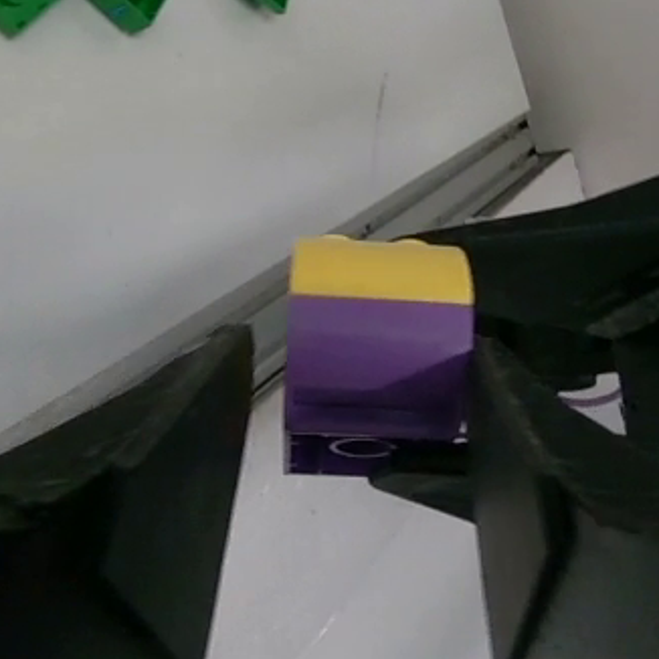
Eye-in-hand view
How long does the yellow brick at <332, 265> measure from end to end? About 32 mm.
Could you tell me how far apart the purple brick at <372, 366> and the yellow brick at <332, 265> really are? About 19 mm.
